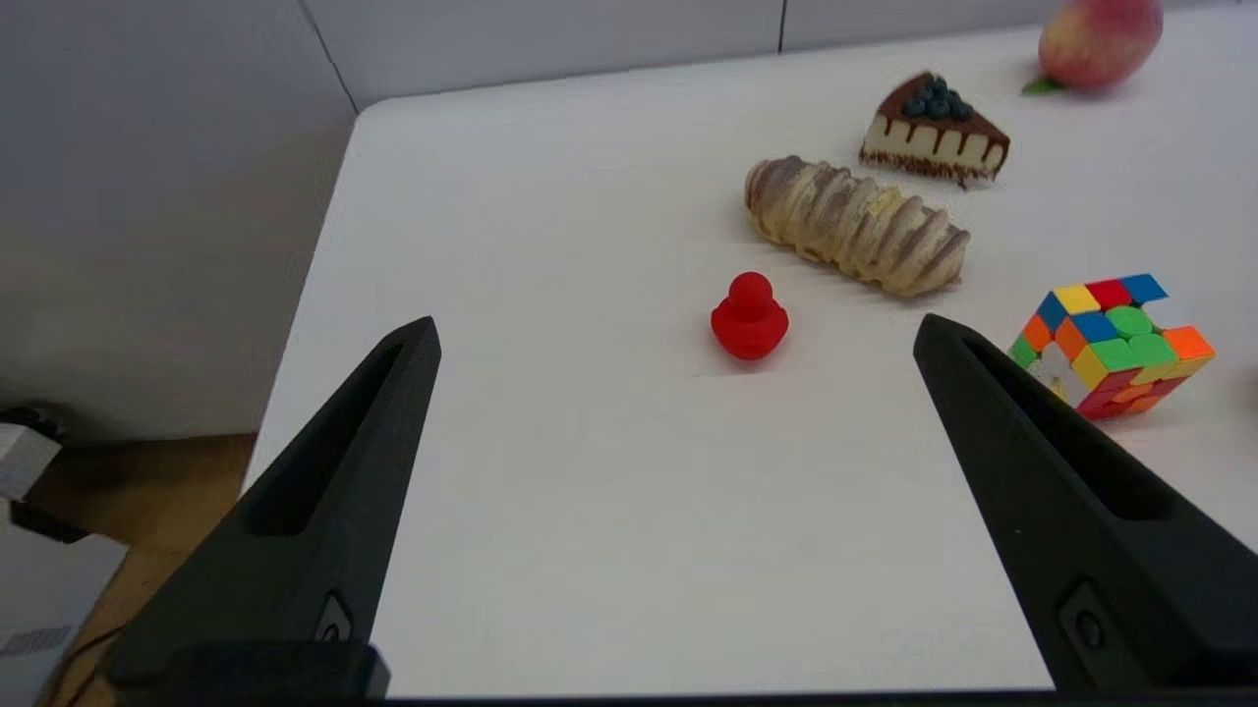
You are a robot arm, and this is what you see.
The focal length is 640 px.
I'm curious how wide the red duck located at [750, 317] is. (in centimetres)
roughly 4.3 cm
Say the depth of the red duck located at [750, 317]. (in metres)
About 0.379 m from the camera.
